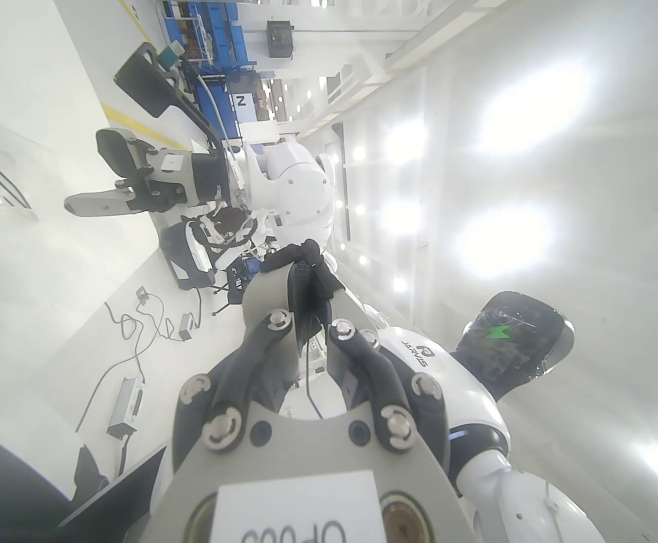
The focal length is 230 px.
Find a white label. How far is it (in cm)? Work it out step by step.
Location: (334, 508)
Edge pixels: (216, 506), (379, 506)
Size in the image = 379 − 216 = 163 px
Actual size ≈ 3.4 cm
Depth = focal length × actual size ÷ size in the image = 230 × 3.4 ÷ 163 = 4.8 cm
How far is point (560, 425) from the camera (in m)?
3.425
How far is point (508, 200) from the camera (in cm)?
344.1
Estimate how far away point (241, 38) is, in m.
4.596
